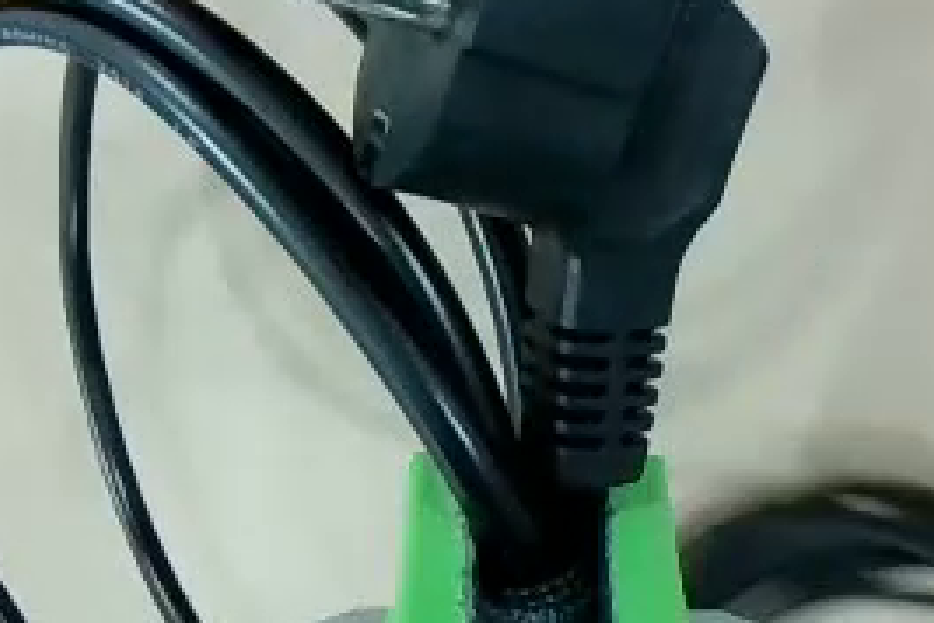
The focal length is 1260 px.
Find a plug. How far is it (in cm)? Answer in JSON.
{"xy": [561, 57], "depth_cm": 11.3}
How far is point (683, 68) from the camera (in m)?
0.119
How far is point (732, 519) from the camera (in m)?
0.279
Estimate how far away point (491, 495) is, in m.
0.140
